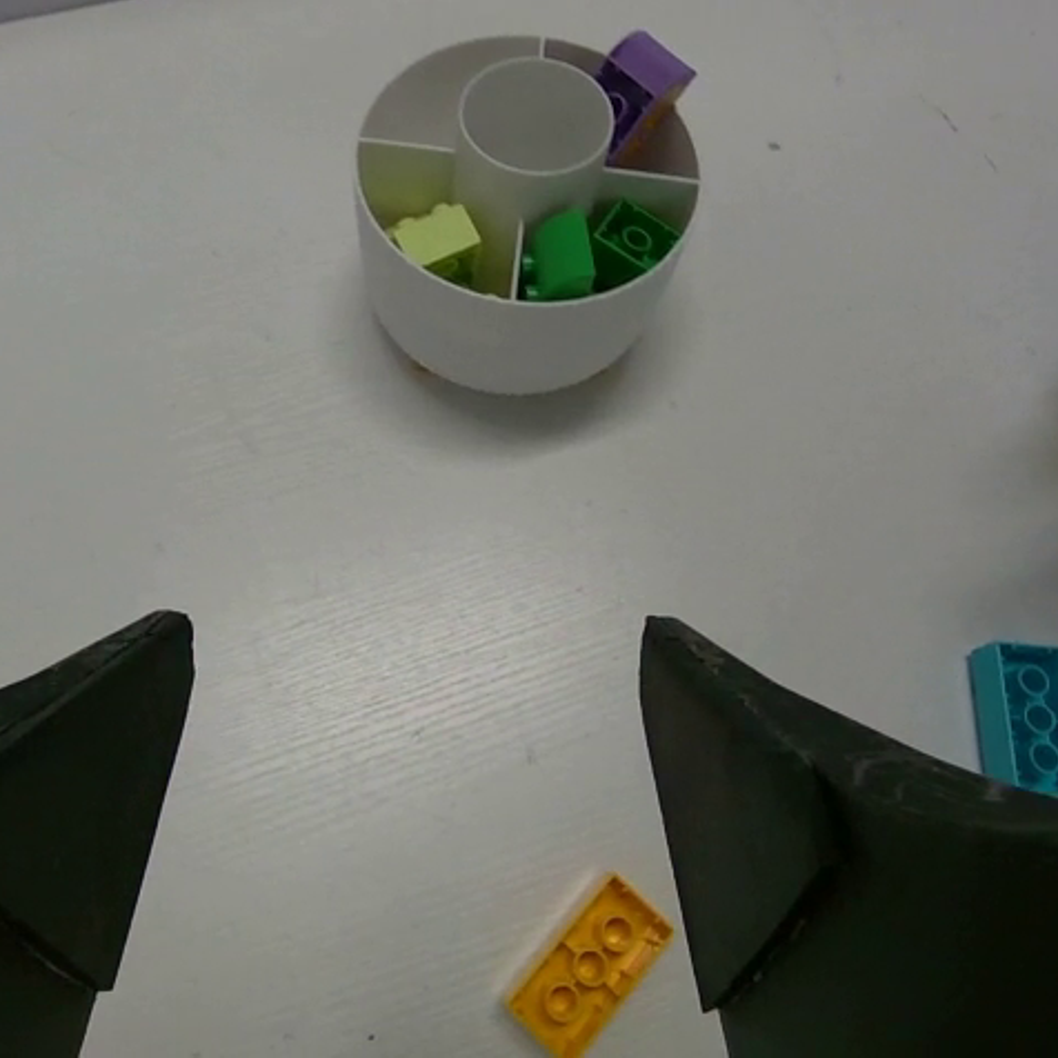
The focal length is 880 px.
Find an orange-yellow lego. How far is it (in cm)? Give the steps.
Pixel: (585, 974)
Endpoints: (558, 943), (623, 997)
Size in pixels = sqrt((623 - 558)^2 + (997 - 943)^2) = 85 px
Real size ≈ 3.0 cm
Depth = focal length * real size / size in pixels = 880 * 3.0 / 85 = 31.1 cm
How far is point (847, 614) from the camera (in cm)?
39.9
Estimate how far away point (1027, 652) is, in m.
0.373
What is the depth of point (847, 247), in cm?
47.5
